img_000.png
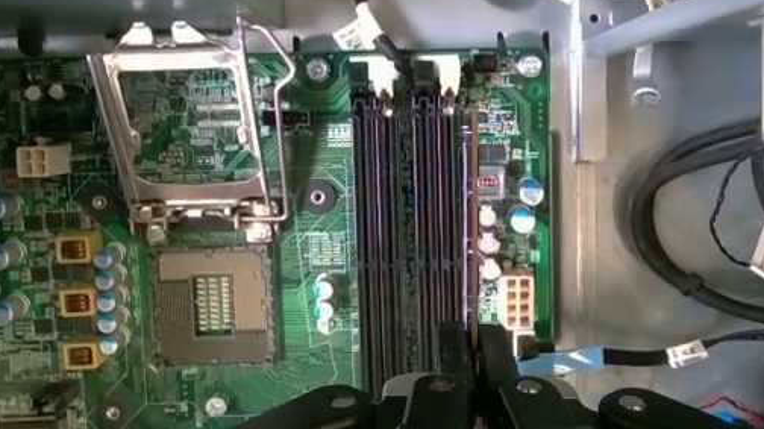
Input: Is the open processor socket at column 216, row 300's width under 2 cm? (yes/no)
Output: no
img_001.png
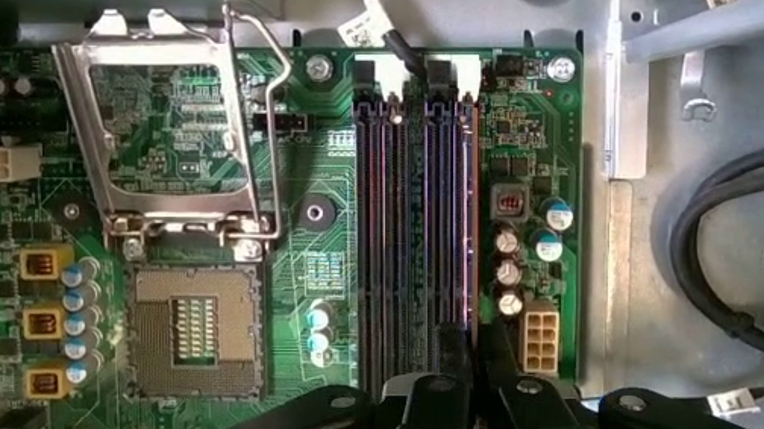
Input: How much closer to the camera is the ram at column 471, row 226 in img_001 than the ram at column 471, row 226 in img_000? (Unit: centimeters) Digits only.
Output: 3.1
